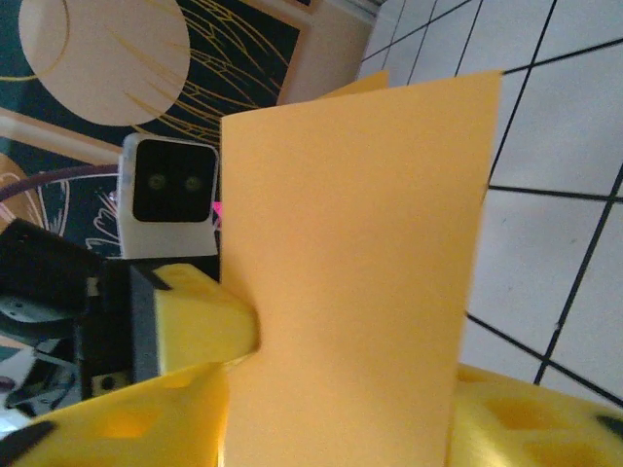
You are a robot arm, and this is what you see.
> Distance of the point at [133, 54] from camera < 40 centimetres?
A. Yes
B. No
B
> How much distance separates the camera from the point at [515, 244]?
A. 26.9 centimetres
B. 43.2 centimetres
A
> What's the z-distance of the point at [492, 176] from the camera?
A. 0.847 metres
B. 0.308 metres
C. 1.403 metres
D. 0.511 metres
B
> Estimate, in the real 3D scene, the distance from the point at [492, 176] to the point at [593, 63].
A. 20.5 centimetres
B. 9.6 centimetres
B
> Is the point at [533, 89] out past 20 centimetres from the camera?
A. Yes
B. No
A
